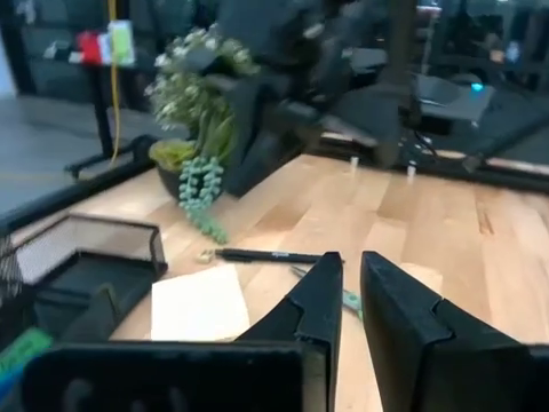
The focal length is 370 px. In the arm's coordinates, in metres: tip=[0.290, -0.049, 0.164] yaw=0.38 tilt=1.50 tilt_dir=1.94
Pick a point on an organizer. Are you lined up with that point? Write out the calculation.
Organizer: at (73, 276)
Spot straight below the gripper: below the image
Gap right in the image ≈ -0.225 m
Gap up in the image ≈ 0.211 m
Image right, in the arm's axes = (cos(yaw), sin(yaw)) = (cos(0.38), sin(0.38)) = (0.929, 0.371)
Image up, in the arm's axes = (-sin(yaw), cos(yaw)) = (-0.371, 0.929)
Move = gap right × image right + gap up × image up = -0.225 × (0.929, 0.371) + 0.211 × (-0.371, 0.929) = (-0.287, 0.113) m
New position = tip + move = (0.290, -0.049) + (-0.287, 0.113) = (0.003, 0.064) m
Length of the move = √((-0.287)² + 0.113²) = 0.308 m
Lined up (within 0.02 m)? 0.308 ≥ 0.02, so no
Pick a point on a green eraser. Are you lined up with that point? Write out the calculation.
Green eraser: at (33, 342)
Spot straight below the gripper: below the image
Gap right in the image ≈ -0.198 m
Gap up in the image ≈ 0.117 m
Image right, in the arm's axes = (cos(yaw), sin(yaw)) = (cos(0.38), sin(0.38)) = (0.929, 0.371)
Image up, in the arm's axes = (-sin(yaw), cos(yaw)) = (-0.371, 0.929)
Move = gap right × image right + gap up × image up = -0.198 × (0.929, 0.371) + 0.117 × (-0.371, 0.929) = (-0.227, 0.035) m
New position = tip + move = (0.290, -0.049) + (-0.227, 0.035) = (0.063, -0.014) m
Length of the move = √((-0.227)² + 0.035²) = 0.230 m
Lined up (within 0.02 m)? 0.230 ≥ 0.02, so no
